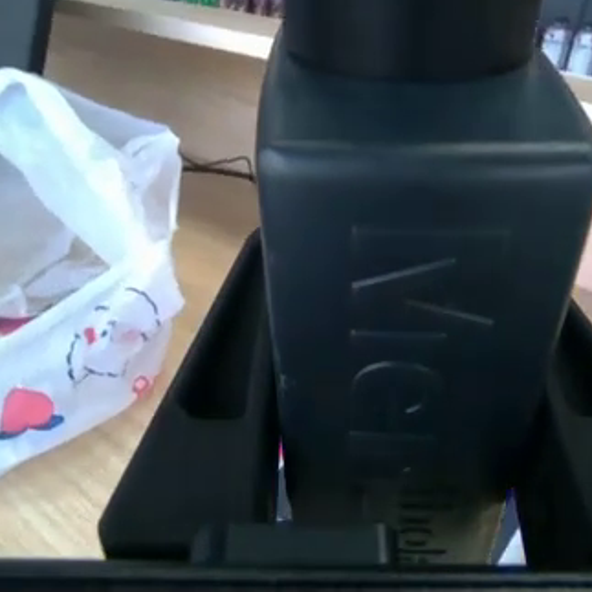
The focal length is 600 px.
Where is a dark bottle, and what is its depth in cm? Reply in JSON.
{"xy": [427, 142], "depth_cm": 5.6}
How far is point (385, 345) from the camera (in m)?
0.07
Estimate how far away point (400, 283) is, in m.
0.06
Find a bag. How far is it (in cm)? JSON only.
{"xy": [11, 162], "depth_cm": 40.2}
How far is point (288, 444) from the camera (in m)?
0.08
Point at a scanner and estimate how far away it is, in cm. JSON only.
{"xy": [400, 354], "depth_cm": 6.9}
